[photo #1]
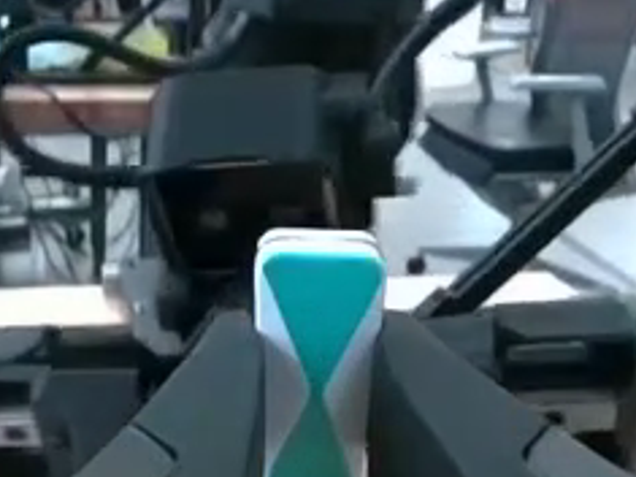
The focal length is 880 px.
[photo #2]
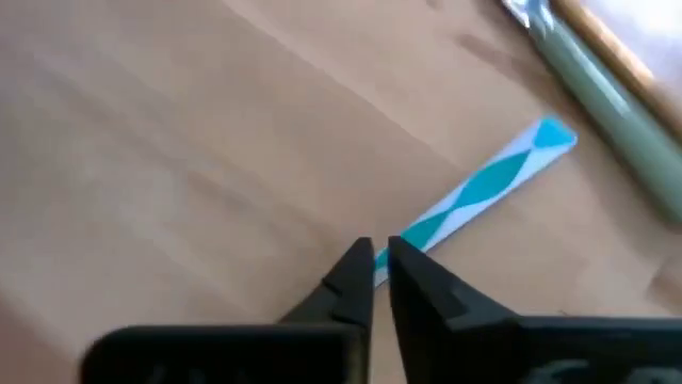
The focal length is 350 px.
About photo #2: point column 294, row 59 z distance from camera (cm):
14.3
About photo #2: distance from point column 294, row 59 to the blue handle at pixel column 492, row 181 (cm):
9.3
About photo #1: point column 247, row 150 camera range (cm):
20.7
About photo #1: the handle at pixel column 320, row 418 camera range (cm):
9.9
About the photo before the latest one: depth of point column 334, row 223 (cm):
22.5
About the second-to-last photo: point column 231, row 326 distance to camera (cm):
9.9
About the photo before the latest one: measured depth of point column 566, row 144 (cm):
243.1
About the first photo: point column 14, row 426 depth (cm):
23.6
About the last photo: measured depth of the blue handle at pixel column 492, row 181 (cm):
13.2
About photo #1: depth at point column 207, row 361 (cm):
8.9
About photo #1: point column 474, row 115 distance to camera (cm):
280.6
